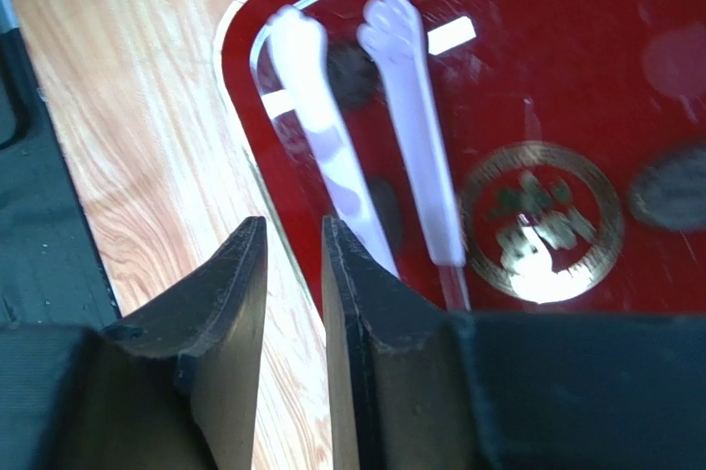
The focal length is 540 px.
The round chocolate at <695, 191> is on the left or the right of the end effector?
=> Confirmed: right.
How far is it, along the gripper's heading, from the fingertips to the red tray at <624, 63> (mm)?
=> Around 59 millimeters forward.
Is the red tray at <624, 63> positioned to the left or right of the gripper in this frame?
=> I'd say right.
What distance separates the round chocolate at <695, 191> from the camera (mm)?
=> Roughly 167 millimeters from the viewpoint.
